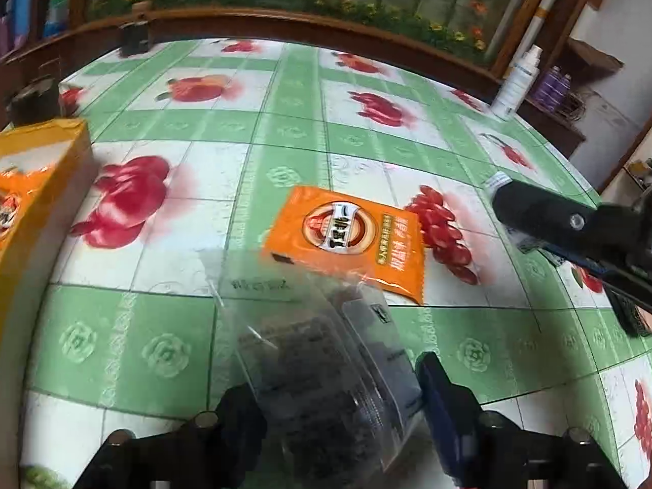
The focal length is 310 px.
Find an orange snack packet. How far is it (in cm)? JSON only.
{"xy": [324, 230], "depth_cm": 17.5}
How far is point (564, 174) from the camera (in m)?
0.401
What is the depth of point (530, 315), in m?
0.192
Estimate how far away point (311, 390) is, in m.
0.095
